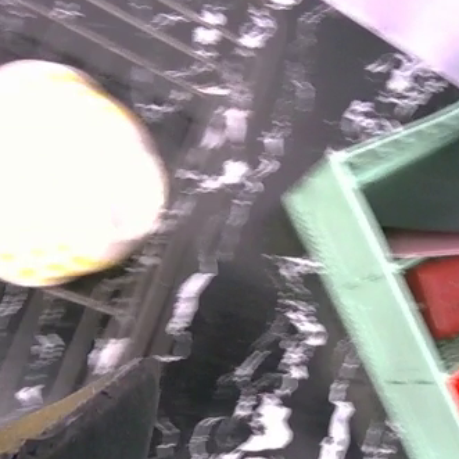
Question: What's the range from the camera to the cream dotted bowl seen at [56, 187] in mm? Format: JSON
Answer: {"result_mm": 257}

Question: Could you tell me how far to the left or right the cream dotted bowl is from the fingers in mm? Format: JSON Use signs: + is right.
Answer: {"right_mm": -120}

